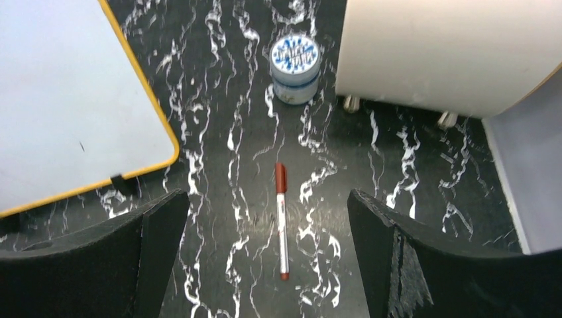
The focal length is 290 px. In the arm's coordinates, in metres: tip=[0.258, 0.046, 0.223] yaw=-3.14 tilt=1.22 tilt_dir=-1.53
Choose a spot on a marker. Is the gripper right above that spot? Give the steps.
Marker: pixel (280, 168)
Spot straight below the gripper: (290, 236)
Offset right in the picture ~ -0.012 m
Offset up in the picture ~ 0.084 m
Picture right, in the arm's axes = (cos(yaw), sin(yaw)) = (cos(-3.14), sin(-3.14)) = (-1.000, -0.002)
Picture up, in the arm's axes = (-sin(yaw), cos(yaw)) = (0.002, -1.000)
Move = offset right * picture right + offset up * picture up = -0.012 * (-1.000, -0.002) + 0.084 * (0.002, -1.000) = (0.012, -0.084) m
New position = tip + move = (0.258, 0.046) + (0.012, -0.084) = (0.270, -0.038) m
Length of the move = sqrt(0.012**2 + (-0.084)**2) = 0.085 m
Lined up (within 0.02 m)? 0.085 >= 0.02, so no
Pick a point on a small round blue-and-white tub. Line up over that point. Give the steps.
Small round blue-and-white tub: pixel (295, 52)
Spot straight below the gripper: (290, 236)
Offset right in the picture ~ 0.014 m
Offset up in the picture ~ 0.216 m
Picture right, in the arm's axes = (cos(yaw), sin(yaw)) = (cos(-3.14), sin(-3.14)) = (-1.000, -0.002)
Picture up, in the arm's axes = (-sin(yaw), cos(yaw)) = (0.002, -1.000)
Move = offset right * picture right + offset up * picture up = 0.014 * (-1.000, -0.002) + 0.216 * (0.002, -1.000) = (-0.014, -0.216) m
New position = tip + move = (0.258, 0.046) + (-0.014, -0.216) = (0.244, -0.170) m
Length of the move = sqrt((-0.014)**2 + (-0.216)**2) = 0.216 m
Lined up before moving (within 0.02 m)? 0.216 >= 0.02, so no
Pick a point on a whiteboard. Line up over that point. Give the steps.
Whiteboard: pixel (87, 132)
Spot straight below the gripper: (290, 236)
Offset right in the picture ~ -0.227 m
Offset up in the picture ~ 0.110 m
Picture right, in the arm's axes = (cos(yaw), sin(yaw)) = (cos(-3.14), sin(-3.14)) = (-1.000, -0.002)
Picture up, in the arm's axes = (-sin(yaw), cos(yaw)) = (0.002, -1.000)
Move = offset right * picture right + offset up * picture up = -0.227 * (-1.000, -0.002) + 0.110 * (0.002, -1.000) = (0.227, -0.110) m
New position = tip + move = (0.258, 0.046) + (0.227, -0.110) = (0.485, -0.064) m
Length of the move = sqrt(0.227**2 + (-0.110)**2) = 0.252 m
Lined up before moving (within 0.02 m)? 0.252 >= 0.02, so no
